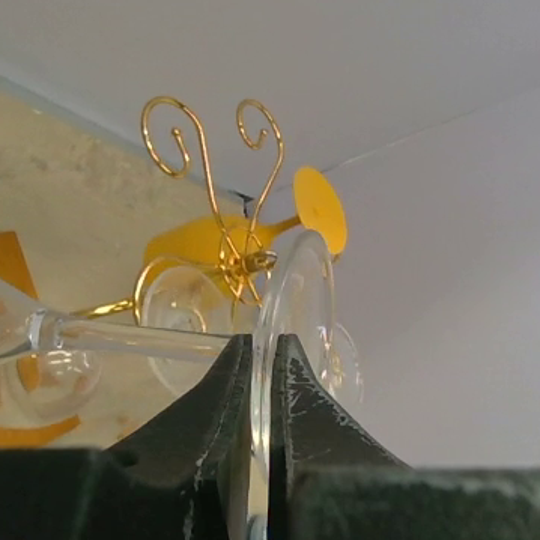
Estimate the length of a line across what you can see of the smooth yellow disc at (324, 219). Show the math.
Physical size ~ 7.3 cm
Edges: (299, 169), (340, 251)
Size in the image = sqrt((340 - 299)**2 + (251 - 169)**2) = 92 px
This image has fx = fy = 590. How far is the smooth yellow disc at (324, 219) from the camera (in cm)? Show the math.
Depth = focal length * physical size / size in the image = 590 * 7.3 / 92 = 46.8 cm
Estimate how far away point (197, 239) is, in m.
0.42
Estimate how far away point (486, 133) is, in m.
0.88
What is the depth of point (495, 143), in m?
0.86
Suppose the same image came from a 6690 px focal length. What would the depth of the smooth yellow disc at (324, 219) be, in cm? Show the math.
Depth = focal length * physical size / size in the image = 6690 * 7.3 / 92 = 530.8 cm
